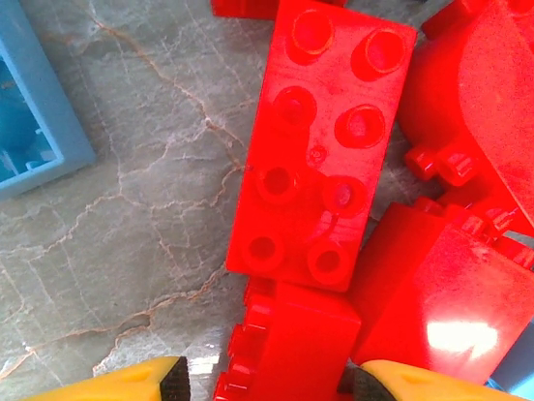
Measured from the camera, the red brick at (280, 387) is 0.09 meters away.
